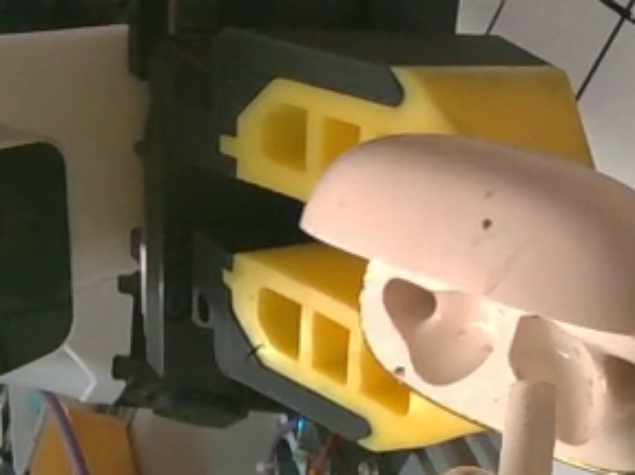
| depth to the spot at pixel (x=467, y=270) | 94 millimeters |
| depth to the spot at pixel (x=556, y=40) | 450 millimeters |
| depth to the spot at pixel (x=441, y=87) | 129 millimeters |
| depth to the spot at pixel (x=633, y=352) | 99 millimeters |
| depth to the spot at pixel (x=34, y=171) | 154 millimeters |
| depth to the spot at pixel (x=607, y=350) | 101 millimeters |
